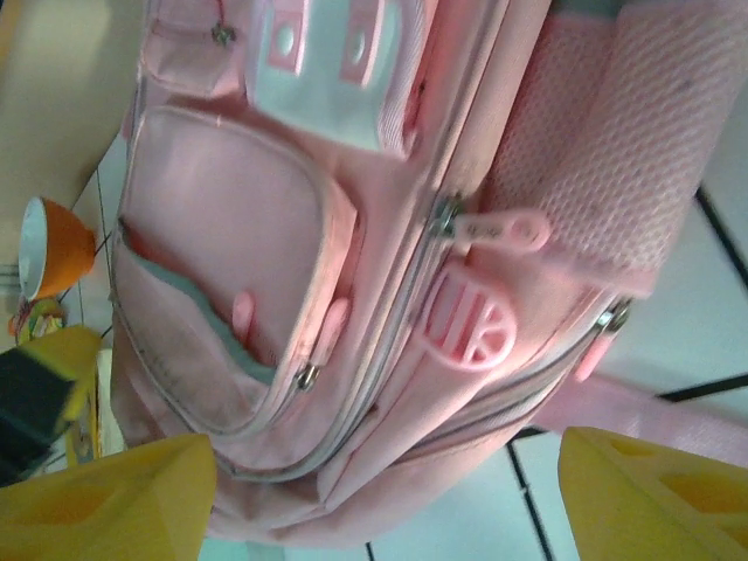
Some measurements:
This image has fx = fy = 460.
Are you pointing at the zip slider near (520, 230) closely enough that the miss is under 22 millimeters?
no
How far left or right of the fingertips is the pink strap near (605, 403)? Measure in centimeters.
right by 8.2 centimeters
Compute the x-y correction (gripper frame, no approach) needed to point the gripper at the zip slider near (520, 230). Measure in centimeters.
right by 4.4 centimeters / up by 2.2 centimeters
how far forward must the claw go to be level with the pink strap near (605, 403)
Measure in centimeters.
about 6.3 centimeters
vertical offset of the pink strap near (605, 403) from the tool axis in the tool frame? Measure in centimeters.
down by 4.1 centimeters
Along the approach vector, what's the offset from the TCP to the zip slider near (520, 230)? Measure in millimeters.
about 72 millimeters
